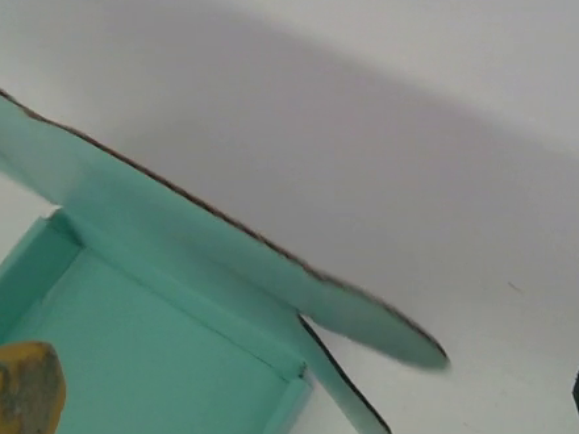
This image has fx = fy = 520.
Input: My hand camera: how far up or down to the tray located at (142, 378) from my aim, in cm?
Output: 13.0cm down
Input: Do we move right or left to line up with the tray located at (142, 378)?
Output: Left
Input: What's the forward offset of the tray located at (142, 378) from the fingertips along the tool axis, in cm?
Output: ~11.8cm
